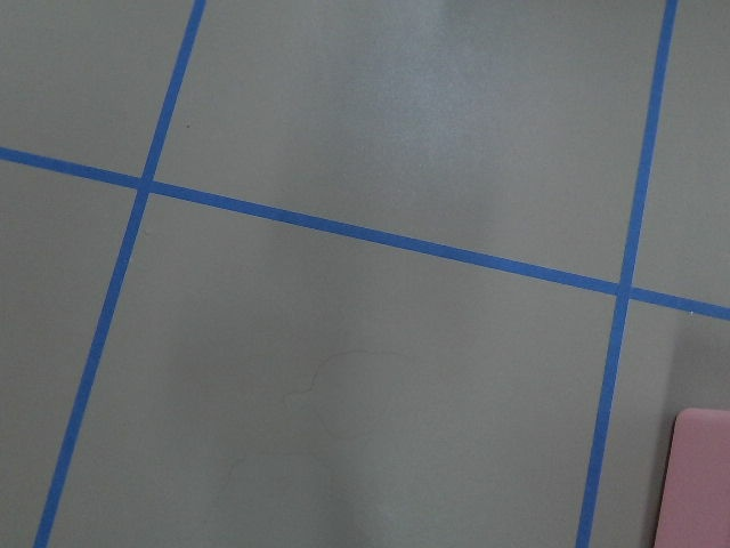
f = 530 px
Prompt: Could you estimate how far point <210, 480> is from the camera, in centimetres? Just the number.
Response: 40.3

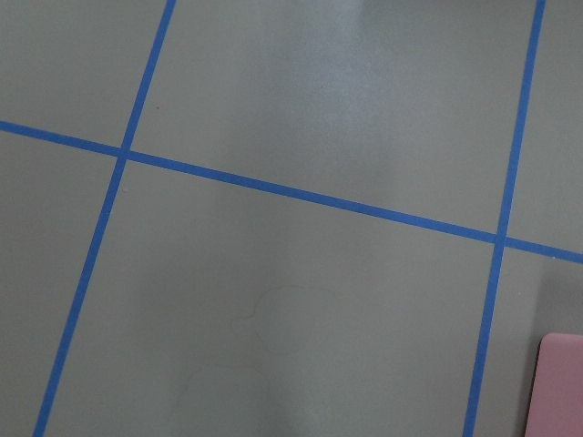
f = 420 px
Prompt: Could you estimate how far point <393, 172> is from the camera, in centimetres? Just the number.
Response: 43.8

